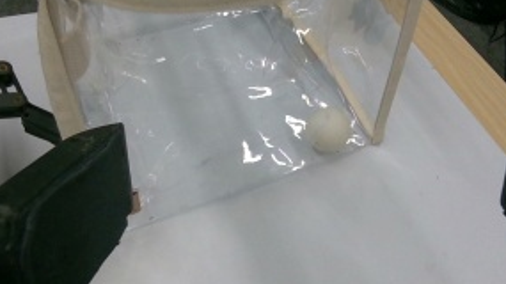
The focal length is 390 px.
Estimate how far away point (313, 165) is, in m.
0.343
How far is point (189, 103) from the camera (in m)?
0.365
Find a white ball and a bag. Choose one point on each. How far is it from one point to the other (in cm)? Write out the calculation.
White ball: at (327, 128), depth ≈ 35.0 cm
Bag: at (222, 52), depth ≈ 40.8 cm
Gap in the image plane ≈ 13.0 cm
Depth gap = 40.8 − 35.0 = 5.8 cm
Straight-line distance = √(gap in the image plane² + depth gap²) = √(13.0² + 5.8²) = 14.2 cm
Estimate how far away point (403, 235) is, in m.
0.316
